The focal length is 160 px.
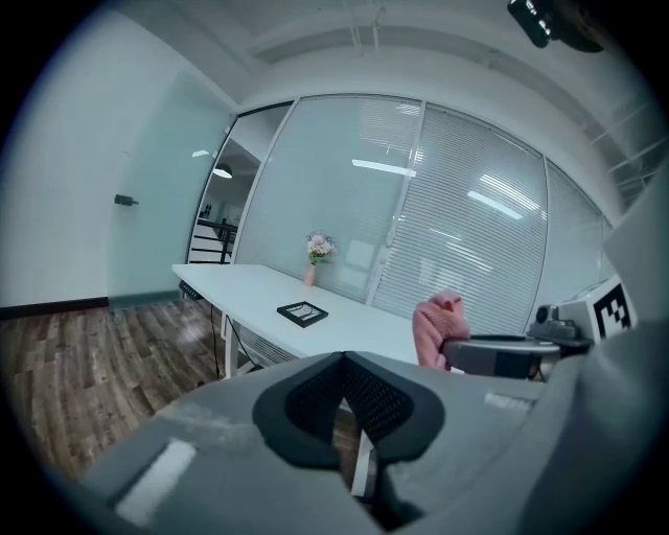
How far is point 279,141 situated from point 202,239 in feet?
5.497

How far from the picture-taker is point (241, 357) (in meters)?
1.041

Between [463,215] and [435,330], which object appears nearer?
[435,330]

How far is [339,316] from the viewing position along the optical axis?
59.2cm

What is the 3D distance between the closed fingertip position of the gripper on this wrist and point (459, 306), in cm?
11.4

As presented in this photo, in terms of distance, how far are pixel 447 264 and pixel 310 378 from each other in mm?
920

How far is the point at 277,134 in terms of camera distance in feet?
3.489

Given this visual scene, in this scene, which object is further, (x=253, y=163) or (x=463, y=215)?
(x=253, y=163)

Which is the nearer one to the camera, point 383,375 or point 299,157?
point 383,375

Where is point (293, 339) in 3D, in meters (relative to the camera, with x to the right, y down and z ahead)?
(-0.106, 0.170, 0.356)

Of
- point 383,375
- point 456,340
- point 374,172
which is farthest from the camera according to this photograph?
point 374,172

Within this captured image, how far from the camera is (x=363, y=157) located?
87.7cm

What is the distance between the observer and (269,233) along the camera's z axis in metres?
1.066

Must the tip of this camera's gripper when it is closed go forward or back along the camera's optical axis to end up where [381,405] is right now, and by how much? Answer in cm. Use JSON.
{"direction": "back", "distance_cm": 4.4}

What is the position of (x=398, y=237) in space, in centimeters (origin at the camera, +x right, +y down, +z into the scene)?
(34.2, -17.4, 82.6)

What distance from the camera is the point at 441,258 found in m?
0.761

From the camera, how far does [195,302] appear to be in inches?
58.09

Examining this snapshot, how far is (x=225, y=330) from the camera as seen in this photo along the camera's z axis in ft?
3.846

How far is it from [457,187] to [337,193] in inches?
28.67

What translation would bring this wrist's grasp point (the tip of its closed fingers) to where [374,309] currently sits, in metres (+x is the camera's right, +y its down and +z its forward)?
(0.196, 0.167, 0.710)

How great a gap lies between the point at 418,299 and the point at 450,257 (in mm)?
288

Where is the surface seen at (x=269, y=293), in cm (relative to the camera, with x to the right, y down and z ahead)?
(-26.9, 9.6, 59.2)

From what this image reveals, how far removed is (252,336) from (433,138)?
6.279 ft

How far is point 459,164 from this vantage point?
2.332 feet

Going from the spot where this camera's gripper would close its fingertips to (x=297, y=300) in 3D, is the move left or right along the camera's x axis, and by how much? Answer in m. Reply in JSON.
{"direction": "left", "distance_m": 0.166}

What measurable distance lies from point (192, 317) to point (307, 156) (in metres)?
1.828

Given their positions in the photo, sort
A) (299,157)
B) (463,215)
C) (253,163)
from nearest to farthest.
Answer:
(463,215), (299,157), (253,163)
